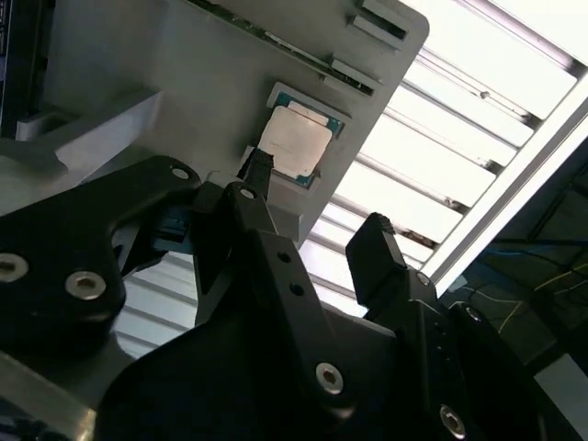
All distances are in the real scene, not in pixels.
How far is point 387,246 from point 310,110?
0.447ft

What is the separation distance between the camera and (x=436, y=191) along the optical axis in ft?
0.949

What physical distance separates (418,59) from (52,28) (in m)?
0.239

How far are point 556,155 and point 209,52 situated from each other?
26.1 cm

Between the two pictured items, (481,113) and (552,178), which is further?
(552,178)

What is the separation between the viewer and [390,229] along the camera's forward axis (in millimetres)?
147

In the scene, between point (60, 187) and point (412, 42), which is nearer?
point (60, 187)

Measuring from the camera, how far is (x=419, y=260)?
0.323 meters

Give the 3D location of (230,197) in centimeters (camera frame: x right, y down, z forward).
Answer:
(-1.9, -0.6, 11.0)

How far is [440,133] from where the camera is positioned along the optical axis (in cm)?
26.6

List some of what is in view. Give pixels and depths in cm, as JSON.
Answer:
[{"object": "cpu", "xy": [294, 142], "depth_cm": 24.9}]

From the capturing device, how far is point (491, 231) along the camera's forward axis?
30.4 centimetres

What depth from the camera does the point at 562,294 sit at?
53.44 inches

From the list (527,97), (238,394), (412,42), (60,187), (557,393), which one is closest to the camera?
(238,394)

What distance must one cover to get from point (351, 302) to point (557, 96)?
0.231 meters

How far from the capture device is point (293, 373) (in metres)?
0.063

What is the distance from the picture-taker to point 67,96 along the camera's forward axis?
0.826 ft

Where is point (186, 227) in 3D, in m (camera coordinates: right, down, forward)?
(-0.031, 0.003, 0.106)
